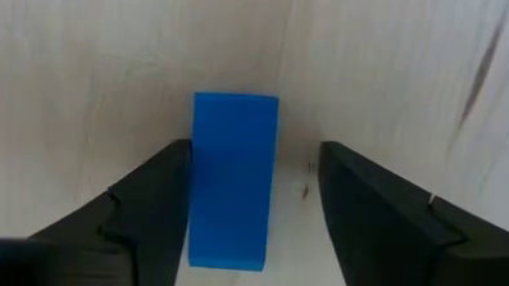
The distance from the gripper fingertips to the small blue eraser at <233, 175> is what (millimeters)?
18 millimetres
